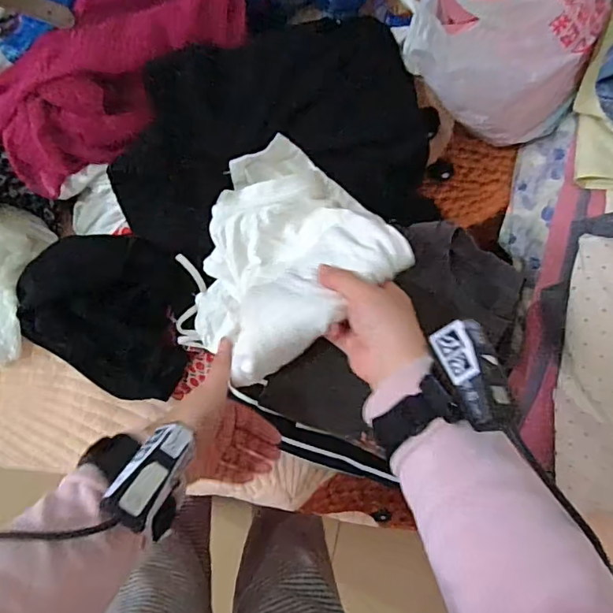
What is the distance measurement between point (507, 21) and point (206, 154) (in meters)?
0.316

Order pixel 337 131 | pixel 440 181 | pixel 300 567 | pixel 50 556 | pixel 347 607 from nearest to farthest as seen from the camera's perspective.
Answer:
pixel 50 556 < pixel 337 131 < pixel 440 181 < pixel 300 567 < pixel 347 607

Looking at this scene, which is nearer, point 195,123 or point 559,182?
point 195,123

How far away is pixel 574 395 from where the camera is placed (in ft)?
1.712

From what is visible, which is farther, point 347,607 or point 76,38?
point 347,607

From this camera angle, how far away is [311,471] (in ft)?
2.157

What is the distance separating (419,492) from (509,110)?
43.0 centimetres

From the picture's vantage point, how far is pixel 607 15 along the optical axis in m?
0.532

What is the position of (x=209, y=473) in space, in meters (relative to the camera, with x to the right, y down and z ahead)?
(-0.089, 0.154, 0.475)

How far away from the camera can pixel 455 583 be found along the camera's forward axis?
29.7 centimetres

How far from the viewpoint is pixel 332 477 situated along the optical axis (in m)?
0.656

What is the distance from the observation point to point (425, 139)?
62.5cm

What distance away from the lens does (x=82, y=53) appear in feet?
1.566

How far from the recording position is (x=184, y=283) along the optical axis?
0.590 m

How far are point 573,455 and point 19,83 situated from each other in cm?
64.6

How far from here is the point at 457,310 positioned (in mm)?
508

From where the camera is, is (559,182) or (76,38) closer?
(76,38)

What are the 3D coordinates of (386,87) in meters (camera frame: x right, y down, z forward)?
(0.092, -0.250, 0.592)

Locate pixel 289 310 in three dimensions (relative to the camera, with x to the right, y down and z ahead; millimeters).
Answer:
(-14, 3, 428)

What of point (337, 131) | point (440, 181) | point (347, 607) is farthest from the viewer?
point (347, 607)

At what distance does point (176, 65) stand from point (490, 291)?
0.376 meters

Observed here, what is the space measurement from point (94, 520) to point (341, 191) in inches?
14.94

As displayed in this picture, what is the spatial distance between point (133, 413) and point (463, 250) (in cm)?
41.2
